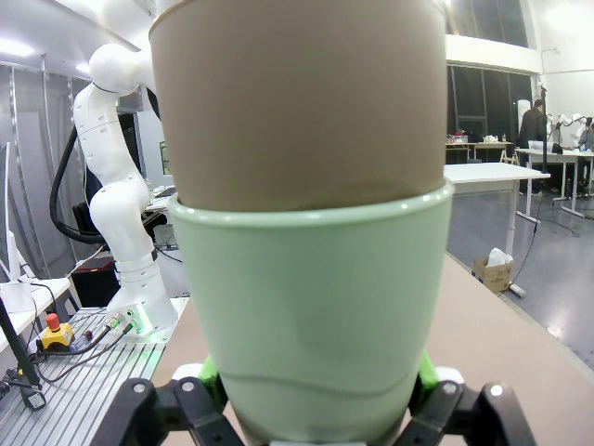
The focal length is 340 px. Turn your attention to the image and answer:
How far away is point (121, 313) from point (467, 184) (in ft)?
5.905

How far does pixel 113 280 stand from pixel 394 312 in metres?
2.400

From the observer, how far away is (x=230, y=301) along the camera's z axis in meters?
0.073

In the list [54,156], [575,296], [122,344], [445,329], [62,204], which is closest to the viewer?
[445,329]

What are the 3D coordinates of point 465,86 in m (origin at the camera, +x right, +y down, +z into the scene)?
(3.582, -3.086, 5.838)

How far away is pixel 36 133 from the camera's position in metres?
3.079

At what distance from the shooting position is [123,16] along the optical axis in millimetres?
2491

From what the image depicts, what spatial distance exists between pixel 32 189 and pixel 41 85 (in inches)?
53.22

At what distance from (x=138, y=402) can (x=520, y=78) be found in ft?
27.194

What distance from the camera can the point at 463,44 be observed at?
5345mm

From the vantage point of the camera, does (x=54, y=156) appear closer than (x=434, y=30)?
No

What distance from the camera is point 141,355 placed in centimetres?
71.4

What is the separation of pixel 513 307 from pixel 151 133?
19.853 feet

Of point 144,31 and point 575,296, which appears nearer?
point 575,296

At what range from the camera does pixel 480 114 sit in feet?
19.842

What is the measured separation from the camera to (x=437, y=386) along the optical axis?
0.299 feet

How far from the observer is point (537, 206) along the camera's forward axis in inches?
162.22

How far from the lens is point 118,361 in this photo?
0.685m

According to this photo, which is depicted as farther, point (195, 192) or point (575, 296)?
point (575, 296)

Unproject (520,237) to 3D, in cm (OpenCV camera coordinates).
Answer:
(252.6, 3.6, 311.7)

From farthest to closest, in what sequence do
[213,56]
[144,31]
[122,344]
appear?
1. [144,31]
2. [122,344]
3. [213,56]

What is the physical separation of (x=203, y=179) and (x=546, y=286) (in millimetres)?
2881

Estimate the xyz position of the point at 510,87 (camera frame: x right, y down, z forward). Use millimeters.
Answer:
(4753, -3227, 5722)
